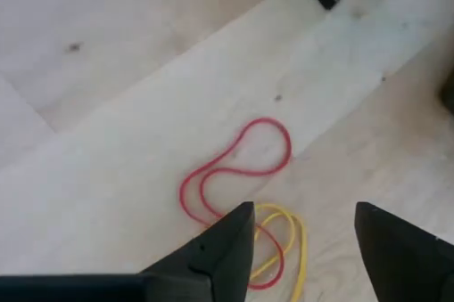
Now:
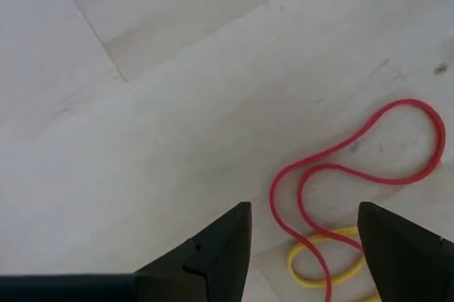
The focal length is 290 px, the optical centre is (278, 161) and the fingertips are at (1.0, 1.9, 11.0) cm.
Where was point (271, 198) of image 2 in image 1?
[181, 198]
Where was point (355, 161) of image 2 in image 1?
[236, 164]
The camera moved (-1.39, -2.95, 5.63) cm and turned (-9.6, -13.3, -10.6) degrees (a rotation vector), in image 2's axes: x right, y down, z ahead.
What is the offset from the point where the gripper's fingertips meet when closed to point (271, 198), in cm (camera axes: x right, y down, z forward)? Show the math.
Match in image 1: (181, 198)
Lens distortion: small
Without the rotation = (181, 198) rotated by (9.6, 13.3, 10.6) degrees = (251, 137)
Parallax in y = 137 - 198 = -61 px
Pixels from centre = 137 - 161 = -24 px
Depth = (focal length * move down - pixels from centre * move ahead) / parallax = (290 * (-2.95) - (-24) * 5.63) / (-61) = (-855.5 - (-135.12)) / (-61) = -720.38 / (-61) = 11.8 cm
Right of the camera = (x - centre x) * depth / focal length = (271 - 278) * 11.8 / 290 = -0.3 cm
Down from the camera = (y - centre y) * depth / focal length = (198 - 161) * 11.8 / 290 = 1.5 cm
Offset = (right, down, depth) - fingertips = (-0.3, 1.5, 11.8) - (1.0, 1.9, 11.0) = (-1.3, -0.4, 0.8) cm
Would the fingertips close on that exact spot? maybe
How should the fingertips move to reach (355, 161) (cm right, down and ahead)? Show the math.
Match in image 1: (236, 164)
Lens distortion: small
Without the rotation = (236, 164) rotated by (9.6, 13.3, 10.6) degrees = (308, 114)
Parallax in x = 308 - 355 = -47 px
Pixels from centre = 308 - 278 = 30 px
Depth = (focal length * move right - pixels from centre * move ahead) / parallax = (290 * (-1.39) - 30 * 5.63) / (-47) = (-403.1 - 168.9) / (-47) = -572 / (-47) = 12.2 cm
Right of the camera = (x - centre x) * depth / focal length = (355 - 278) * 12.2 / 290 = 3.2 cm
Down from the camera = (y - centre y) * depth / focal length = (161 - 161) * 12.2 / 290 = 0.0 cm
Offset = (right, down, depth) - fingertips = (3.2, 0.0, 12.2) - (1.0, 1.9, 11.0) = (2.2, -1.9, 1.2) cm
Would the fingertips close on that exact spot? no
